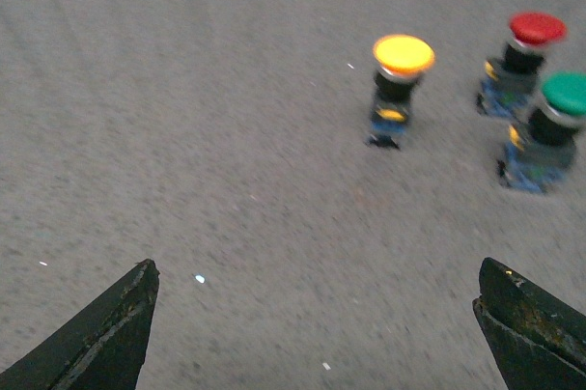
> Are the gripper fingertips closer than 350 mm to the yellow button at pixel column 398, row 87?
yes
